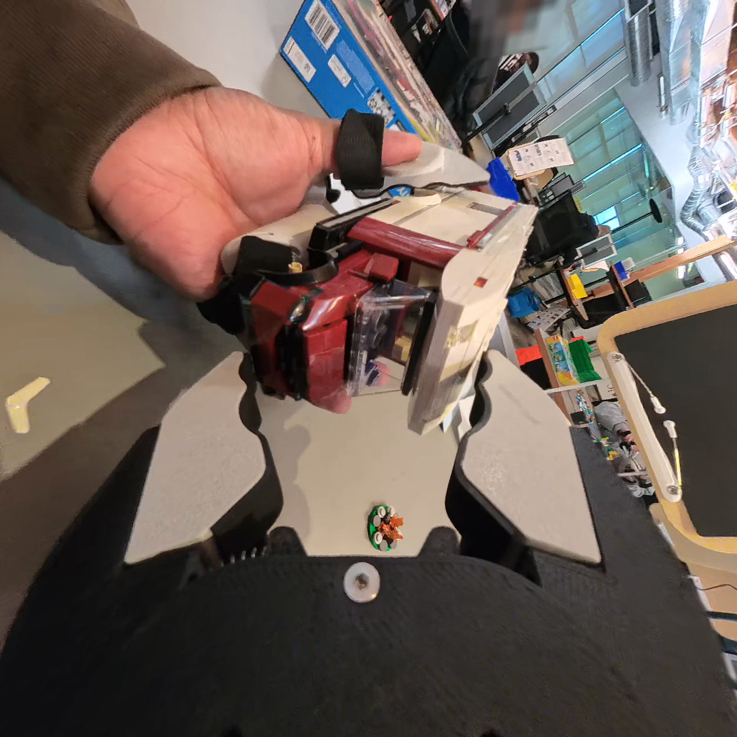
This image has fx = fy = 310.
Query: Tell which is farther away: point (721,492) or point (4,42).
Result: point (721,492)
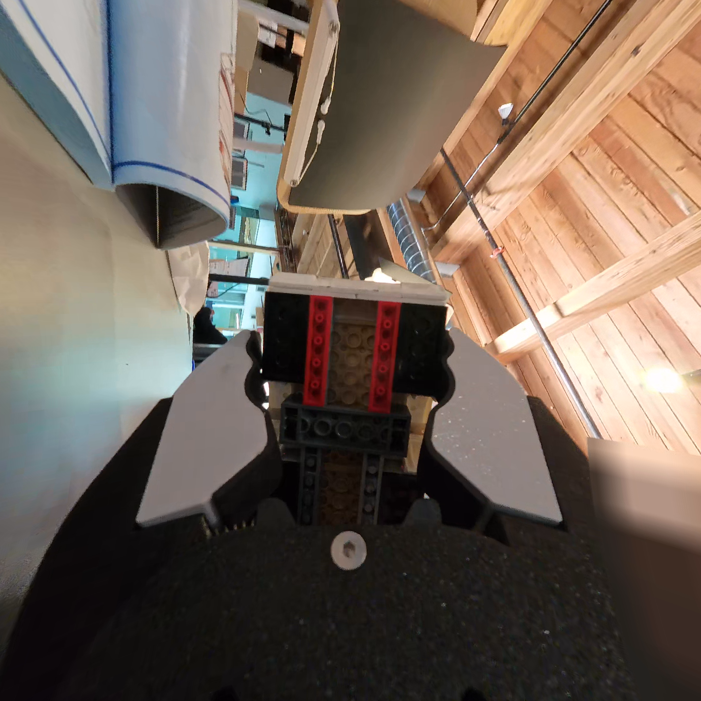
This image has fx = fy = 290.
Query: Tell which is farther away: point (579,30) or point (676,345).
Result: point (579,30)
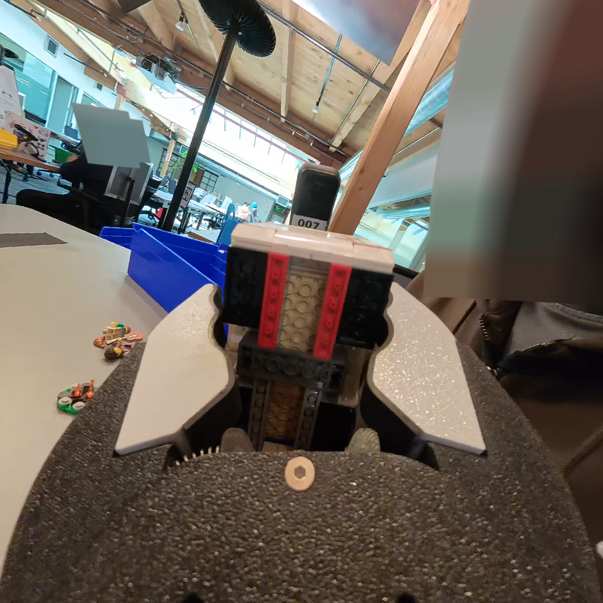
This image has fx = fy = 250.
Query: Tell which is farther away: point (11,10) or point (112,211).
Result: point (11,10)
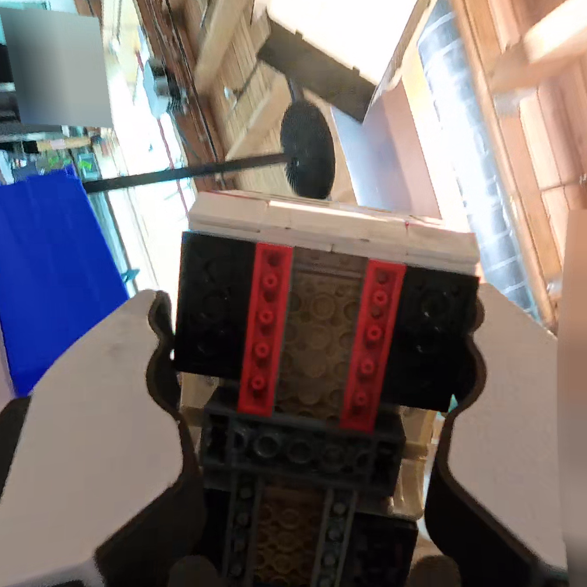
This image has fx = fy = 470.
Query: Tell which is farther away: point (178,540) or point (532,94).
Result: point (532,94)
